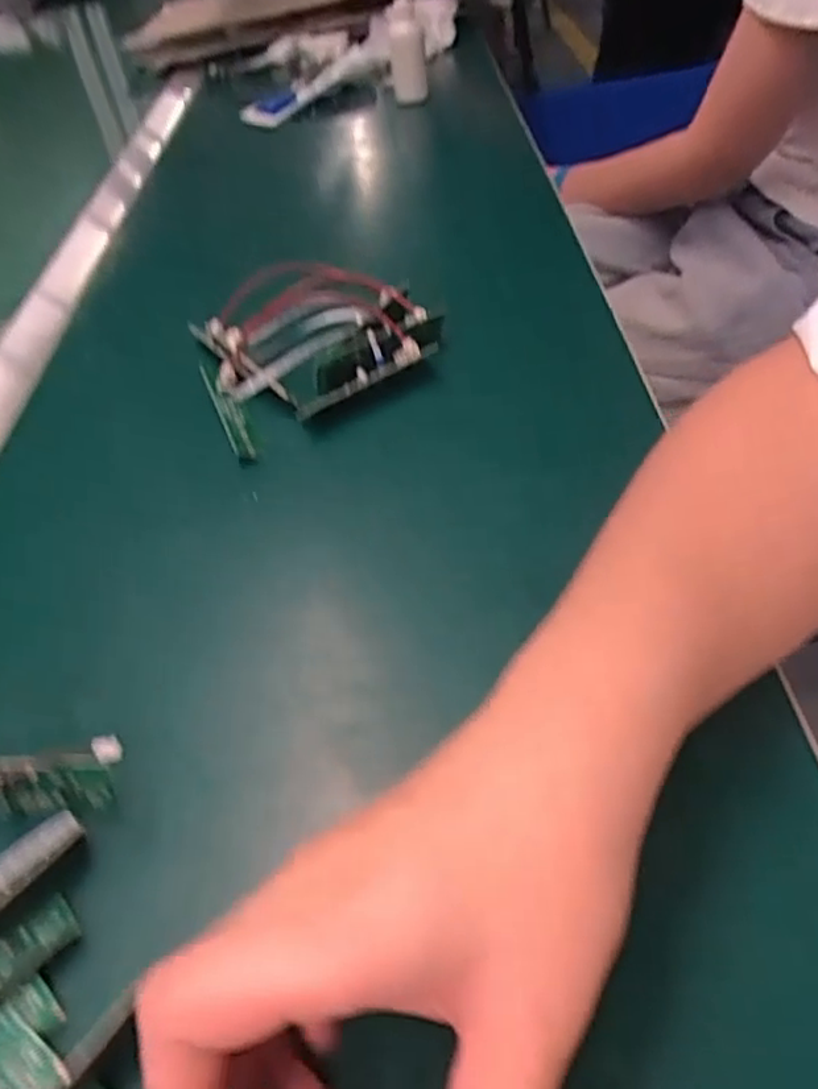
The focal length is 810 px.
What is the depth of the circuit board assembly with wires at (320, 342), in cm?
46.1
